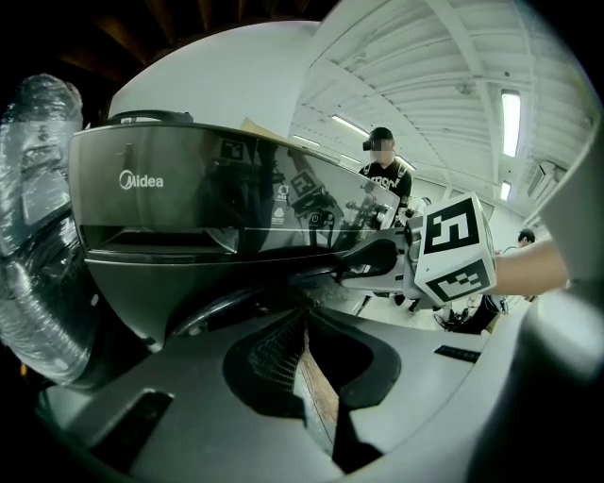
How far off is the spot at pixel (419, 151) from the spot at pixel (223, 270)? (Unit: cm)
504.3
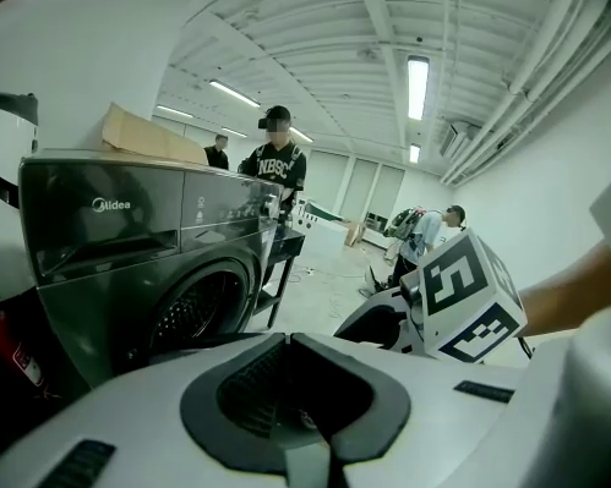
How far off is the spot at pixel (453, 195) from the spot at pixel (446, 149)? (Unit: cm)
201.8
